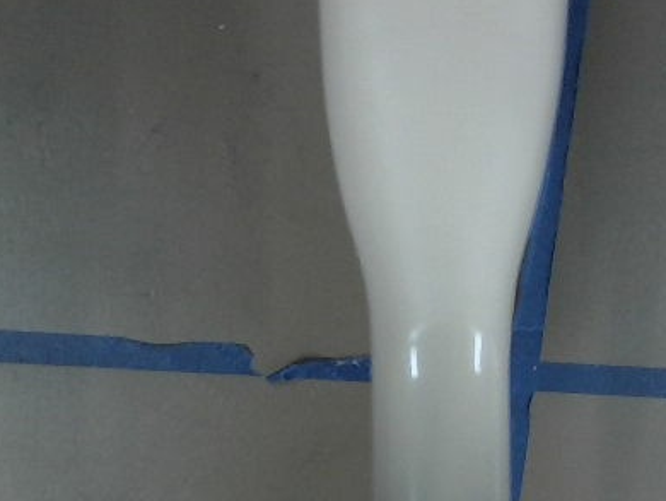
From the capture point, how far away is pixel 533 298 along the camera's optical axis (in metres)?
0.237

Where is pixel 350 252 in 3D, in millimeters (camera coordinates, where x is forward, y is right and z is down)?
(235, 5, 1)

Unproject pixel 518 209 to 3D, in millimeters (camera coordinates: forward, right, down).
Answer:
(133, 32, -7)

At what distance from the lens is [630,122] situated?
0.750 feet

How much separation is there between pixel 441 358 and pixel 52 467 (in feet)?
0.541

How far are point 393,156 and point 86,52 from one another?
0.127 meters

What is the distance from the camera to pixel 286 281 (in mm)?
236

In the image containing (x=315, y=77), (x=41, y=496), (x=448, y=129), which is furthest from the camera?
(x=41, y=496)

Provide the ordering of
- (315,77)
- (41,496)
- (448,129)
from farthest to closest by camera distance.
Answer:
(41,496)
(315,77)
(448,129)

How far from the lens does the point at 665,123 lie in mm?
229

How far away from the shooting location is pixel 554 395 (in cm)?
24.4

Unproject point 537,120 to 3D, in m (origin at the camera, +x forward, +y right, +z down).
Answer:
(0.130, 0.034, -0.021)

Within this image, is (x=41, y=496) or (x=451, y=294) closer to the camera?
(x=451, y=294)

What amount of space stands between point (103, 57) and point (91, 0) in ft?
0.048

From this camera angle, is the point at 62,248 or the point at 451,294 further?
the point at 62,248

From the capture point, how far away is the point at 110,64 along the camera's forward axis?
8.80 inches

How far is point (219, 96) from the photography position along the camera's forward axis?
22.6cm

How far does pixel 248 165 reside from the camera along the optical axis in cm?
22.9

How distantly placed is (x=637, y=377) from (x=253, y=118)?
142 millimetres

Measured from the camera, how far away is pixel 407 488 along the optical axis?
0.127 metres

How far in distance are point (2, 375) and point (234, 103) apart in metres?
0.107

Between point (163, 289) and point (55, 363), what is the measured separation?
40 millimetres
